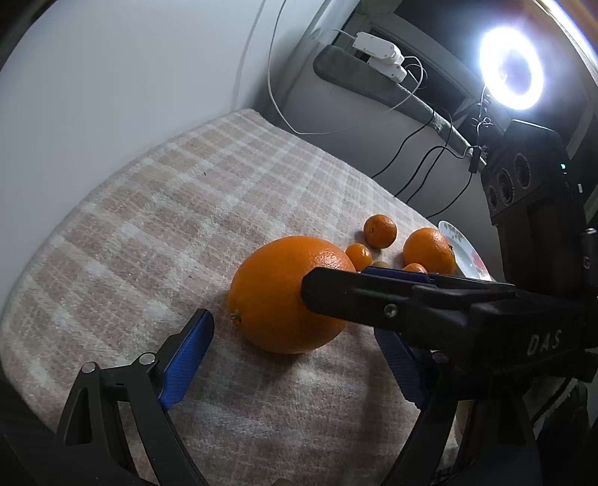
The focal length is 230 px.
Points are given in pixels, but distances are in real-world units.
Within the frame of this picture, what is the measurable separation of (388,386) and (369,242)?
156 mm

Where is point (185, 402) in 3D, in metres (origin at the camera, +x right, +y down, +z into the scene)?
(-0.055, 0.077, 0.087)

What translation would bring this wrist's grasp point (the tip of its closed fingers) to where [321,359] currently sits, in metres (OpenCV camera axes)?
(0.017, 0.037, 0.006)

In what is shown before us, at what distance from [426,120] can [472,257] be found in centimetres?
31.2

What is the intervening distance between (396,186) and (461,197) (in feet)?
0.637

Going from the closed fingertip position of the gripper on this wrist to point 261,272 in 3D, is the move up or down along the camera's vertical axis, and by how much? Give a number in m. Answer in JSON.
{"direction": "up", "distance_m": 0.024}

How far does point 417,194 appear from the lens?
52.7cm

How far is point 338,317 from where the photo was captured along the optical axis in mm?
85

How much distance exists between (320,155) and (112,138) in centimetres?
30.4

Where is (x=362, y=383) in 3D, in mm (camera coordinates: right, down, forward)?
(47, 94, 136)

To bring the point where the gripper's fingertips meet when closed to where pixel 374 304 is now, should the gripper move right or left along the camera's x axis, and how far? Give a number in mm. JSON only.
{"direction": "right", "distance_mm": 28}

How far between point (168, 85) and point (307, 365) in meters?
0.267

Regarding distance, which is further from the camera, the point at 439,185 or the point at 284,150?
the point at 439,185

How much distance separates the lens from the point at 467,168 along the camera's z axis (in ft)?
1.418

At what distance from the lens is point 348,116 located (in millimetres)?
452

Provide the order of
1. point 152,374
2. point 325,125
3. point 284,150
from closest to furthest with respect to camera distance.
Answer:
1. point 152,374
2. point 284,150
3. point 325,125

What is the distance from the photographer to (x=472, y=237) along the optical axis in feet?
1.783

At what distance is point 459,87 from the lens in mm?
770

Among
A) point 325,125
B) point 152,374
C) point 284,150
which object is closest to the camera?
point 152,374

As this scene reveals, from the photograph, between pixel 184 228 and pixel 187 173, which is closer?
pixel 184 228

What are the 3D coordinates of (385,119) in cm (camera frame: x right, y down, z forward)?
(20.5, -29.1, 43.2)

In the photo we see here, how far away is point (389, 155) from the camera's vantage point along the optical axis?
1.587 ft

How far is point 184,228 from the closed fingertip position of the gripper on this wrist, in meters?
0.098

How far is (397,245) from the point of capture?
0.285 metres

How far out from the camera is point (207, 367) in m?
0.105

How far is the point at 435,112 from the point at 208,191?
0.515m
